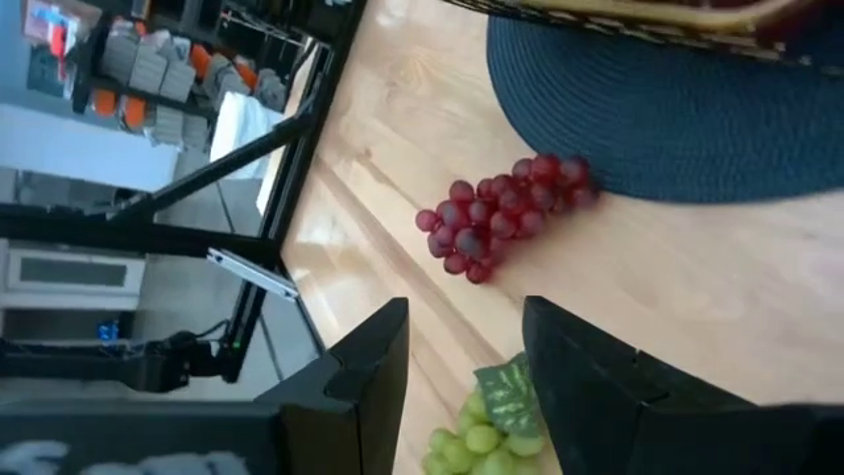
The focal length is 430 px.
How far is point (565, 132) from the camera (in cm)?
30.0
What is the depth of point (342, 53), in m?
0.596
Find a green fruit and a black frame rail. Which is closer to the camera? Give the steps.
Green fruit: pixel (482, 436), depth ≈ 26.4 cm
Black frame rail: pixel (119, 230), depth ≈ 56.0 cm
Comparison: 26.4 < 56.0
Closer: green fruit
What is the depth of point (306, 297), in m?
0.606
